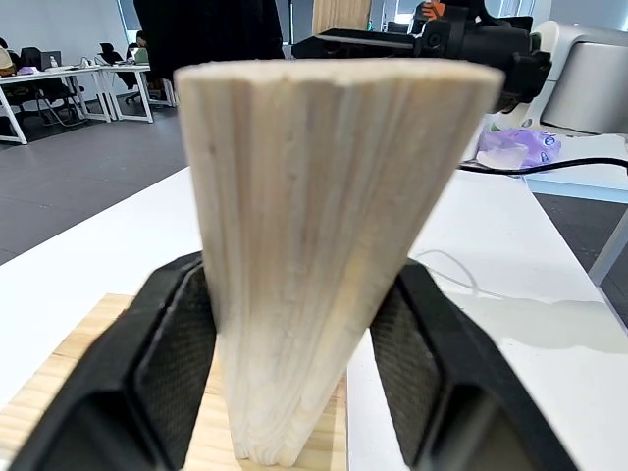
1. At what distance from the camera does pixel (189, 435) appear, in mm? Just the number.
78
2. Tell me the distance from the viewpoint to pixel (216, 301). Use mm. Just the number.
79
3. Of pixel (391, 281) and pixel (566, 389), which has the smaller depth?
pixel (391, 281)
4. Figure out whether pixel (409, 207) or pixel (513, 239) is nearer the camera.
pixel (409, 207)
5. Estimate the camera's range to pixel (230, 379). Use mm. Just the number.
106
